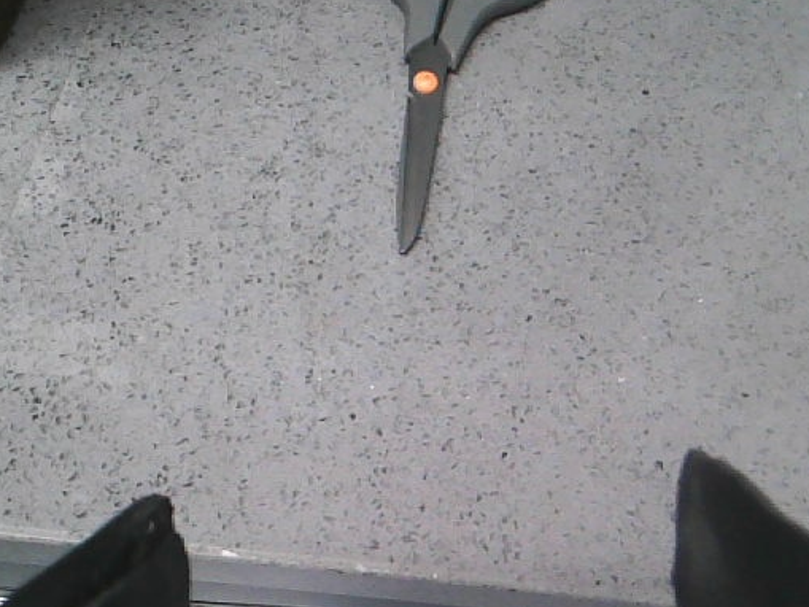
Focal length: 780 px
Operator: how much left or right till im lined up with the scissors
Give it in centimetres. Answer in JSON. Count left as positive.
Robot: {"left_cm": -0.7}
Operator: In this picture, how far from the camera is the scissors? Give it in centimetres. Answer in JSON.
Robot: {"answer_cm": 34.9}
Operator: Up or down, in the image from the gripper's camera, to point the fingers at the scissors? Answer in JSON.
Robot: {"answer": "up"}
